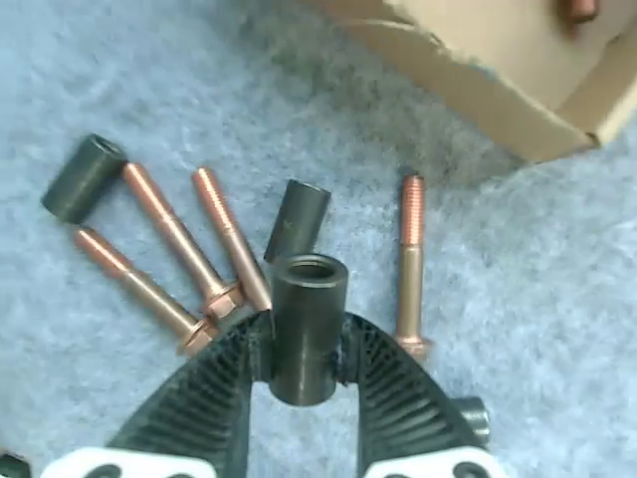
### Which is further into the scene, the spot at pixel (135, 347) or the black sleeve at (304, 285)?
The spot at pixel (135, 347).

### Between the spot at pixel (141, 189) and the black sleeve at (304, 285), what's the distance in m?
0.112 m.

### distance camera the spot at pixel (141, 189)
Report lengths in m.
0.185 m.

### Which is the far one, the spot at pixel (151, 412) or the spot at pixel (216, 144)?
The spot at pixel (216, 144).

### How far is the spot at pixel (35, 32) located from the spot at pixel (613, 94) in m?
0.225 m.

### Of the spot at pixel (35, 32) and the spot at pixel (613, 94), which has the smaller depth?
The spot at pixel (613, 94).

